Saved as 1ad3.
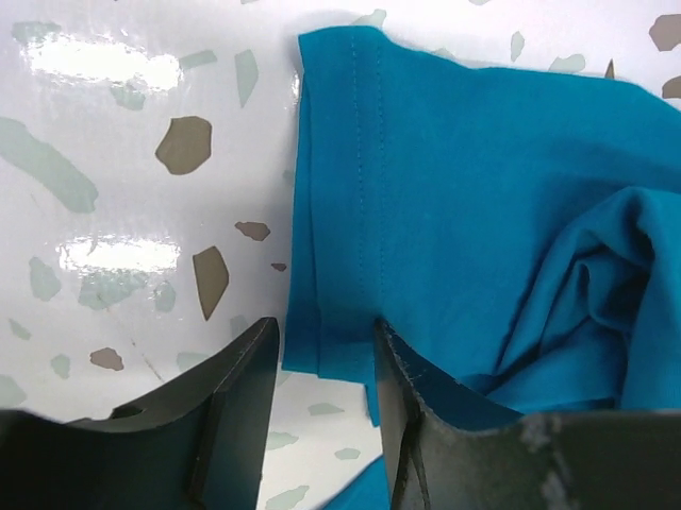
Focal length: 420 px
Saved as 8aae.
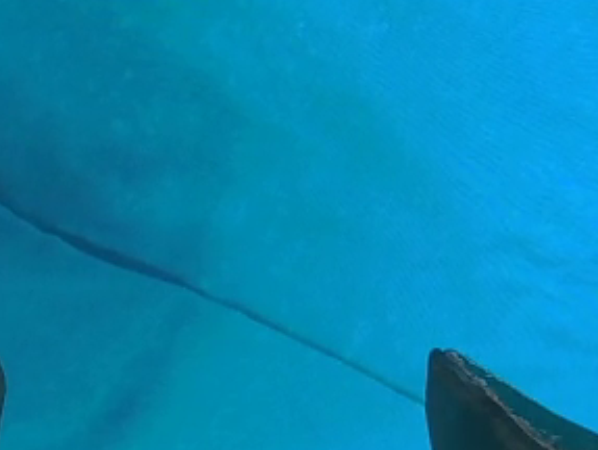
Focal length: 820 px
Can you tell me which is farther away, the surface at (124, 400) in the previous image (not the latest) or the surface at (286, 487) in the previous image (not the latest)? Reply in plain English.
When the surface at (124, 400) in the previous image (not the latest) and the surface at (286, 487) in the previous image (not the latest) are compared by camera distance, the farther is the surface at (286, 487) in the previous image (not the latest).
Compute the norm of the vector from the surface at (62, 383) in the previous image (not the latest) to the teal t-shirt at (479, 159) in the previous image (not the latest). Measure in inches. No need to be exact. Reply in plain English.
The segment joining the surface at (62, 383) in the previous image (not the latest) and the teal t-shirt at (479, 159) in the previous image (not the latest) has a length of 6 inches.
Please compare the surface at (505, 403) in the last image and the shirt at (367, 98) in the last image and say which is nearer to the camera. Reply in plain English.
In the depth comparison of the surface at (505, 403) in the last image and the shirt at (367, 98) in the last image, the closer one is the surface at (505, 403) in the last image.
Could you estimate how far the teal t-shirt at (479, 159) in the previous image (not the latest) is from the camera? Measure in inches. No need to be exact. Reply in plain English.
The range from the camera to the teal t-shirt at (479, 159) in the previous image (not the latest) is 6 inches.
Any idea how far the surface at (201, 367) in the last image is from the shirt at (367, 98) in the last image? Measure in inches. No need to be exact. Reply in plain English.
The segment joining the surface at (201, 367) in the last image and the shirt at (367, 98) in the last image has a length of 3 inches.
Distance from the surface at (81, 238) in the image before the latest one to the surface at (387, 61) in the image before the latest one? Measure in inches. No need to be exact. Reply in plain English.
The surface at (387, 61) in the image before the latest one and the surface at (81, 238) in the image before the latest one are 4 inches apart.
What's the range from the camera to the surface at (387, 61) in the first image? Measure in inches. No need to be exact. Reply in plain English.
In camera coordinates, the surface at (387, 61) in the first image has a depth of 5 inches.
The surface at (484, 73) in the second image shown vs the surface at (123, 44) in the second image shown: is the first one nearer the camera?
no
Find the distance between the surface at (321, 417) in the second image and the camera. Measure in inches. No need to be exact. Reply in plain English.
The distance between the lens and the surface at (321, 417) in the second image is 9 inches.
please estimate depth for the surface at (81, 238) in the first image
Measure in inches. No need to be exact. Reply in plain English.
The scene depth at the surface at (81, 238) in the first image is 5 inches.
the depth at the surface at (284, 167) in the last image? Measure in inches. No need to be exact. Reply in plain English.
The surface at (284, 167) in the last image sits 8 inches from the camera.
